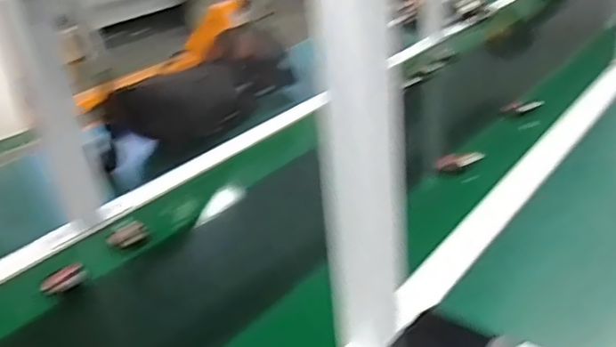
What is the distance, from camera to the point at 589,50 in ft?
6.330

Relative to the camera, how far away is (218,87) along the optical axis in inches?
42.32

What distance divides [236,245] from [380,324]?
1.205ft

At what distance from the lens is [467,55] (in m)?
2.245

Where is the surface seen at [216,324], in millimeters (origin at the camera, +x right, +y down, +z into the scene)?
(-130, 216, 870)

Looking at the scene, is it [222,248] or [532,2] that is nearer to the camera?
[222,248]

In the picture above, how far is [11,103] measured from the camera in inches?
31.89

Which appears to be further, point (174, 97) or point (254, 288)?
point (174, 97)

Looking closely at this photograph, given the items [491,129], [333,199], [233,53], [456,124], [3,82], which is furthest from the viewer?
[456,124]

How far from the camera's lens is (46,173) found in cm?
82.0

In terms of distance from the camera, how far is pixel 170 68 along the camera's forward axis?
3.736 ft

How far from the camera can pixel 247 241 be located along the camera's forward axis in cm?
84.9

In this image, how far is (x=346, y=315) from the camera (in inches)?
20.22

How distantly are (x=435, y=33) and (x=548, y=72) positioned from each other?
2.805ft

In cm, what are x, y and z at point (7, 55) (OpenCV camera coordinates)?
(-38.9, -15.3, 78.8)

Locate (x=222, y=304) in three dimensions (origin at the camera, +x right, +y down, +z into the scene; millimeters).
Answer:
(-121, 187, 868)

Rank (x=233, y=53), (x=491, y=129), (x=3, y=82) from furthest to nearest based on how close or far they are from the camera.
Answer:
(x=233, y=53), (x=491, y=129), (x=3, y=82)

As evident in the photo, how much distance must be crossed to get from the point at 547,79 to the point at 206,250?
163.1cm

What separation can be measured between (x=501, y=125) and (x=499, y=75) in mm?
1271

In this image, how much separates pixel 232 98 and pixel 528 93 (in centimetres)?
140.4

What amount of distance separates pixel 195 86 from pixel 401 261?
26.17 inches

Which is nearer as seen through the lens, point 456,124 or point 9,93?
point 9,93

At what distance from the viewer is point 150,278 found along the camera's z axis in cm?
83.7
